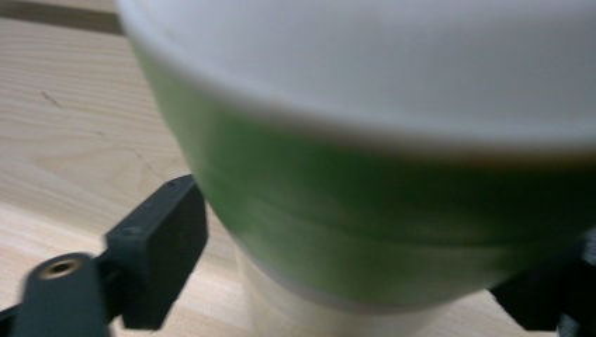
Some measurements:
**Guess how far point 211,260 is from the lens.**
14.9 cm

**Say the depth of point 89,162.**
19.2 cm

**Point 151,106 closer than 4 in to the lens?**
no

